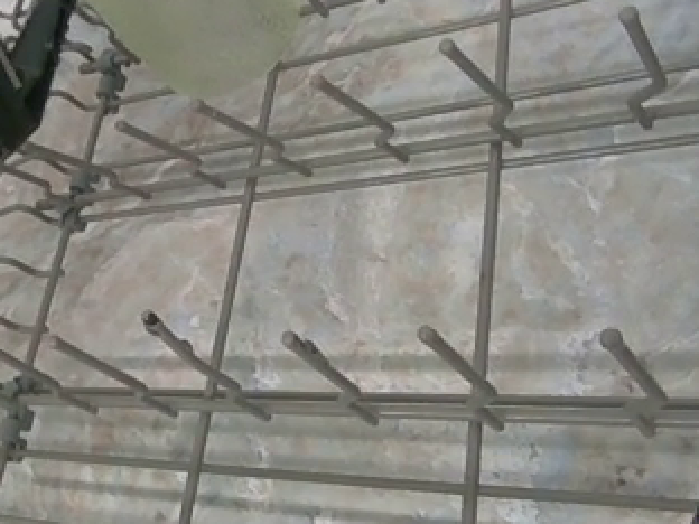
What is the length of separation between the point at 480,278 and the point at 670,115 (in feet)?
0.304

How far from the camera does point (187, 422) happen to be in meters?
0.384

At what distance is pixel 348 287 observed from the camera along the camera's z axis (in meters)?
0.374

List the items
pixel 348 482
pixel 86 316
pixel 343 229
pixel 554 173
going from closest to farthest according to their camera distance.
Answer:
pixel 348 482 < pixel 554 173 < pixel 343 229 < pixel 86 316

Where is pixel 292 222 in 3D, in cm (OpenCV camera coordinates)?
(-2.7, -1.8, 40.3)

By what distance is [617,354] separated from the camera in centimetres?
29.1

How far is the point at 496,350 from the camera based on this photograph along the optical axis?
33.3cm

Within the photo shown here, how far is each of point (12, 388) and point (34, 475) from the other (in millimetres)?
44

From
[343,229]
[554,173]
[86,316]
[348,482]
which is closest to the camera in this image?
[348,482]

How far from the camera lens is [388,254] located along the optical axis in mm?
372

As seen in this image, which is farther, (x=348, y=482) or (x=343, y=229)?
(x=343, y=229)

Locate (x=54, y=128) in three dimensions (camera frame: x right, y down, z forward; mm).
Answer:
(-182, -82, 520)

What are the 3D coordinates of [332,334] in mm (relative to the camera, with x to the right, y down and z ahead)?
(-8, 30, 368)

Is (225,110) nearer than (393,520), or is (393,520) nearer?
(393,520)

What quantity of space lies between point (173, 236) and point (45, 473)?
5.13 inches

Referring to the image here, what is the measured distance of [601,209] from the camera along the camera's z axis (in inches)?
13.31

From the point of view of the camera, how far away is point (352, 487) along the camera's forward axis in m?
0.332

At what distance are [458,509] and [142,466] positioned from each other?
0.474 ft

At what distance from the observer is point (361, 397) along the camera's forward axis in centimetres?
33.2

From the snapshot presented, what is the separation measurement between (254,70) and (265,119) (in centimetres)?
4.2

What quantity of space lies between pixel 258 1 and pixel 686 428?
226 millimetres

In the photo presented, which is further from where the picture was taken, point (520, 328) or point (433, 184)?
point (433, 184)

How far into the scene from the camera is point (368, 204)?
387 mm
